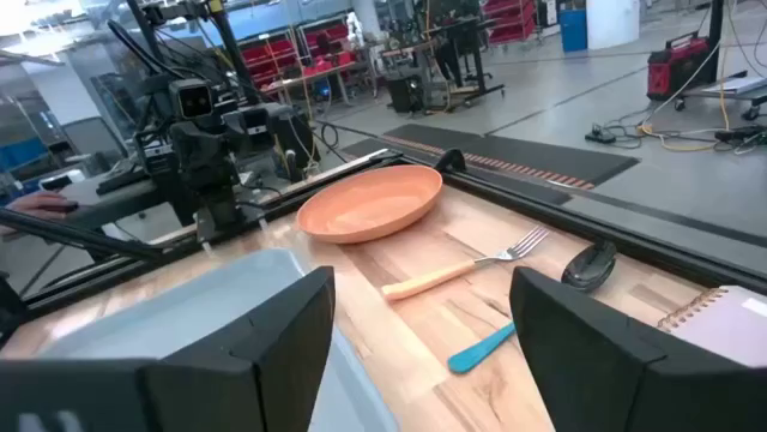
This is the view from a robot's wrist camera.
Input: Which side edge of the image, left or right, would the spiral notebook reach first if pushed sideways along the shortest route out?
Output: Right
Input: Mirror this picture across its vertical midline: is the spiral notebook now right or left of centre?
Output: Left
